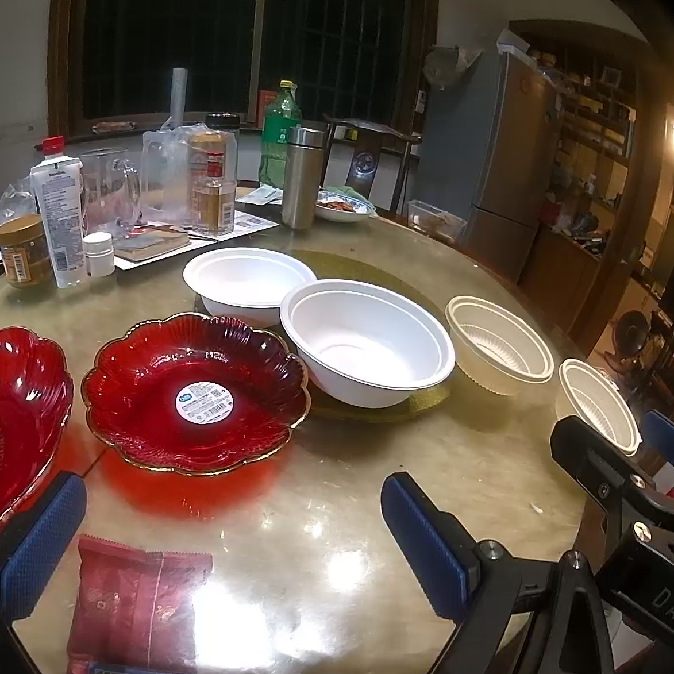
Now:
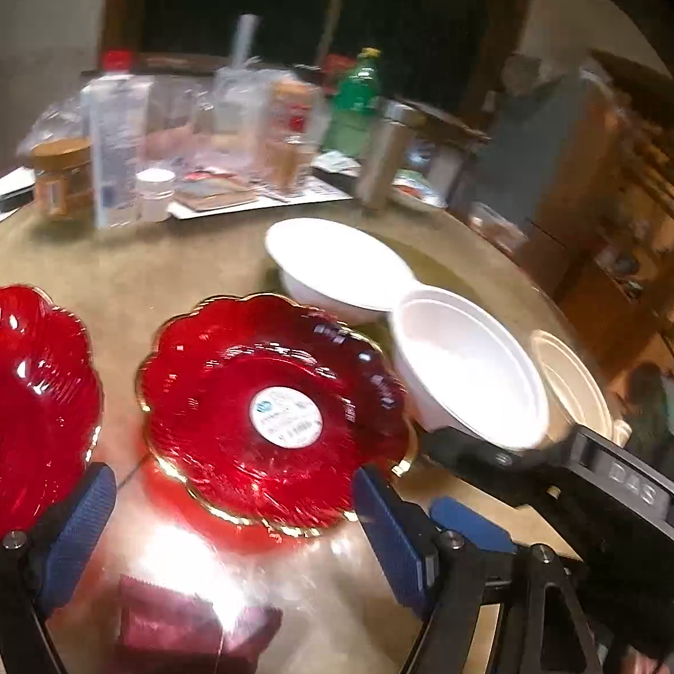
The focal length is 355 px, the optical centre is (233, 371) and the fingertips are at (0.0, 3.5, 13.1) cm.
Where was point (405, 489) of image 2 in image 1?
[314, 444]
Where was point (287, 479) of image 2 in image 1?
[205, 446]
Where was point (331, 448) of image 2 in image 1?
[241, 419]
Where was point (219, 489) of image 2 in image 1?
[152, 458]
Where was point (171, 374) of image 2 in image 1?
[109, 384]
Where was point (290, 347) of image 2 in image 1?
[205, 351]
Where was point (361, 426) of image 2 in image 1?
[265, 399]
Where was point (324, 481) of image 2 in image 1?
[236, 444]
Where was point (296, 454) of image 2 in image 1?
[211, 427]
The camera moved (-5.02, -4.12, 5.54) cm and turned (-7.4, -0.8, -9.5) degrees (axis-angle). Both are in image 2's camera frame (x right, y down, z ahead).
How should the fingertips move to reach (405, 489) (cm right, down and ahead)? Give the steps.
Match in image 1: (314, 444)
Lens distortion: too large to triangulate
Depth by eye ≈ 22.6 cm
Right of the camera ≈ 12.5 cm
Down from the camera ≈ 8.6 cm
From the fingertips = (right, down, depth) - fingertips = (12.5, 8.6, 22.6) - (0.0, 3.5, 13.1) = (12.5, 5.1, 9.5) cm
Between the fingers? no
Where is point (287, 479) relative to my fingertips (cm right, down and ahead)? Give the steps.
Match in image 1: (205, 446)
Lens distortion: small
With the camera's turn undone = (205, 446) rotated by (7.4, 0.8, 9.5) degrees = (202, 394)
Shift in x = 202 - 287 = -85 px
Pixels from centre = 202 - 233 = -31 px
Depth = (focal length * move right - pixels from centre * move ahead) / shift = (355 * (-5.02) - (-31) * 5.54) / (-85) = (-1782.1 - (-171.74)) / (-85) = -1610.36 / (-85) = 18.9 cm
Right of the camera ≈ 3.0 cm
Down from the camera ≈ 6.0 cm
From the fingertips = (right, down, depth) - fingertips = (3.0, 6.0, 18.9) - (0.0, 3.5, 13.1) = (3.0, 2.5, 5.8) cm
Between the fingers? no
